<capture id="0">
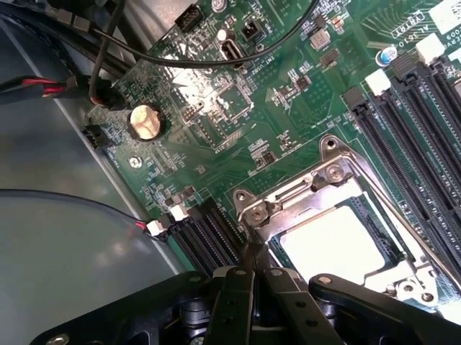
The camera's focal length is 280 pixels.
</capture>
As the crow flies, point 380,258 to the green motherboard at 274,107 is 94 millimeters.
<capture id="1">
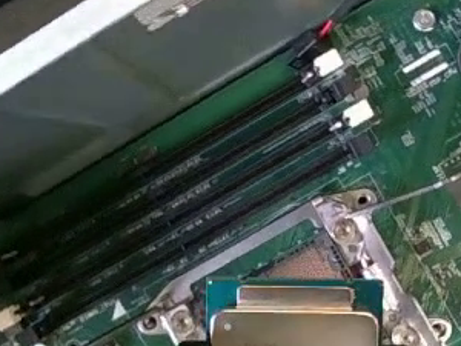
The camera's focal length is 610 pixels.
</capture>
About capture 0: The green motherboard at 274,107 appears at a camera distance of 145 millimeters.
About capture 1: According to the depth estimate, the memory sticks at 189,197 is 234 millimeters from the camera.
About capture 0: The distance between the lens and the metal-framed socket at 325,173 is 140 millimeters.
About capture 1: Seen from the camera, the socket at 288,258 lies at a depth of 226 millimeters.
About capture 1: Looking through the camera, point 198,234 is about 230 millimeters away.
